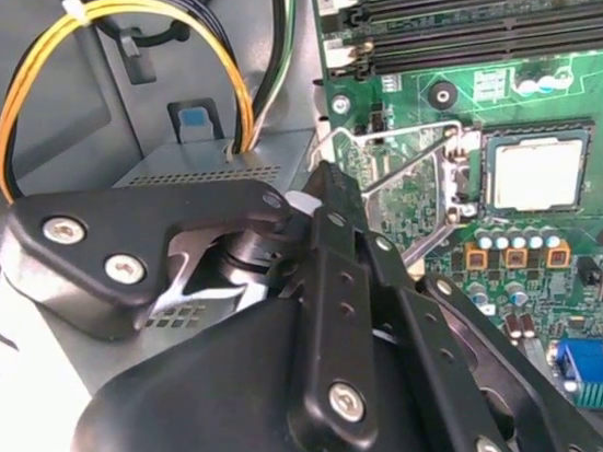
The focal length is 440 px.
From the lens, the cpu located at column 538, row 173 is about 19 centimetres away.
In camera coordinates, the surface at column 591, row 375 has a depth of 22 centimetres.
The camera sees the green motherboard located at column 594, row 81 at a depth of 17 centimetres.
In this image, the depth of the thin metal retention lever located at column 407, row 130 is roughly 19 centimetres.
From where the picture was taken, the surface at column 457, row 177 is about 20 centimetres away.
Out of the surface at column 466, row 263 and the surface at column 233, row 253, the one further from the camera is the surface at column 466, row 263.
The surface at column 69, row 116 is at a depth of 19 centimetres.
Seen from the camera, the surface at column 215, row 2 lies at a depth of 19 centimetres.
